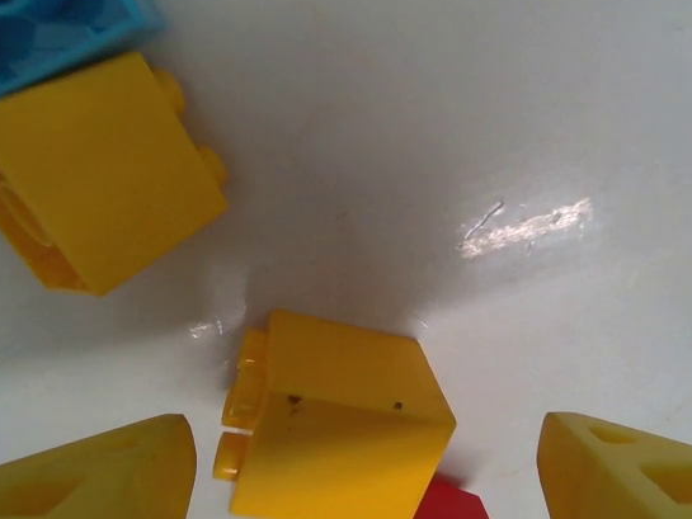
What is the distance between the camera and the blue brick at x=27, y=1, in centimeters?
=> approximately 7.2 cm
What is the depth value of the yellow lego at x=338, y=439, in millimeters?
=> approximately 96 mm
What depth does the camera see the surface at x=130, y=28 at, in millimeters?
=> approximately 75 mm
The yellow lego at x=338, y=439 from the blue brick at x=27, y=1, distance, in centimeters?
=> approximately 8.7 cm
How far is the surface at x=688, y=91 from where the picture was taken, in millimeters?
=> approximately 111 mm
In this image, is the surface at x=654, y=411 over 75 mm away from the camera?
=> yes
